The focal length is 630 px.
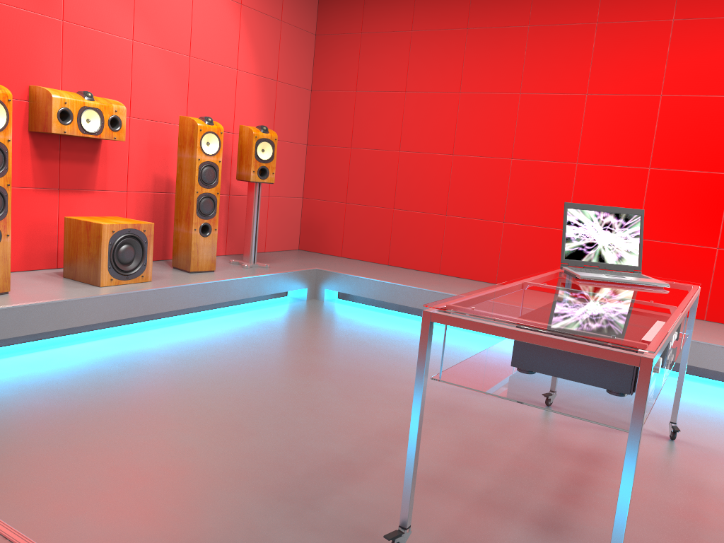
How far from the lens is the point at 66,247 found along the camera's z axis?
144 inches

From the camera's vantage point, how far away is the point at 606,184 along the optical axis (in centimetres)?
456

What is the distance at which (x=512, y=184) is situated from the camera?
194 inches

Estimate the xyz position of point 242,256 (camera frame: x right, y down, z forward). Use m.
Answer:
(-1.00, -0.13, 5.28)

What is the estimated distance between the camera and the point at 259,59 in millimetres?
5195

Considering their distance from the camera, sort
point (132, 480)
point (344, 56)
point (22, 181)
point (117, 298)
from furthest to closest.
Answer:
point (344, 56) → point (22, 181) → point (117, 298) → point (132, 480)

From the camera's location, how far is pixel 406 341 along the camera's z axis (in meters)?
3.97

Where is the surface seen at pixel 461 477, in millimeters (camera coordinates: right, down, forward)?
(346, 718, 2185)

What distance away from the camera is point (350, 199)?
5720 millimetres

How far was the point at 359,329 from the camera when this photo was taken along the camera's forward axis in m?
4.18

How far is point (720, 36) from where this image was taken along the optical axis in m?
4.12

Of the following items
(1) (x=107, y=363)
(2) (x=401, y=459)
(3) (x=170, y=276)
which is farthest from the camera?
(3) (x=170, y=276)

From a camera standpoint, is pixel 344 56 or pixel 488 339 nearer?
pixel 488 339

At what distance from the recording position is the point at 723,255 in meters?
4.21

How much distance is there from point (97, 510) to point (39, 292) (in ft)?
6.09

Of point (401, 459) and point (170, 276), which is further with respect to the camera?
point (170, 276)

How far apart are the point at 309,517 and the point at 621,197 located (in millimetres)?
3581

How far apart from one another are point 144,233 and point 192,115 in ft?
4.41

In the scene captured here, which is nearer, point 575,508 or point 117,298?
point 575,508

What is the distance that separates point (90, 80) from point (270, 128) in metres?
1.76

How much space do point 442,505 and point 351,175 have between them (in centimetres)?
406

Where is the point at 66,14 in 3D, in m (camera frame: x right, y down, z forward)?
(-1.77, -1.53, 3.74)

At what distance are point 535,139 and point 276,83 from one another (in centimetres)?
225
